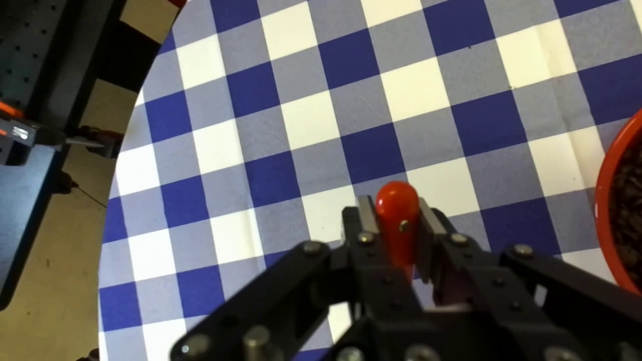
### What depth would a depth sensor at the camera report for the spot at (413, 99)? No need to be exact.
0.29 meters.

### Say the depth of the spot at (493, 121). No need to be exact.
0.27 meters.

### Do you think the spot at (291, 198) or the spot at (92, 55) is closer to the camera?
The spot at (291, 198).

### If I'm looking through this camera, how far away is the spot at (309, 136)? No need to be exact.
0.31 meters.

